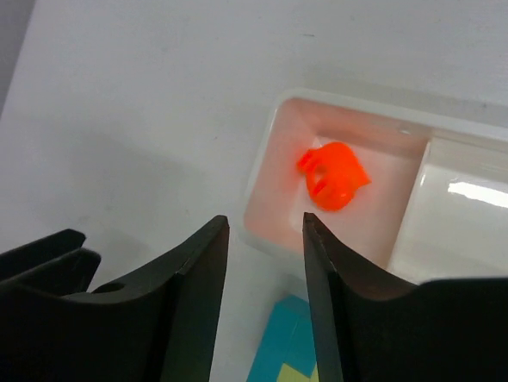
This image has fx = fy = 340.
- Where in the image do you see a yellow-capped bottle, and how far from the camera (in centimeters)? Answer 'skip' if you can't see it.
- skip
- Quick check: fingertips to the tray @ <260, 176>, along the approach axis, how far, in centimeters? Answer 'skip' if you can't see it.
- About 5.2 centimetres
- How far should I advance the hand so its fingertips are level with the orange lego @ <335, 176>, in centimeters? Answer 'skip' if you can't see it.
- About 7.0 centimetres
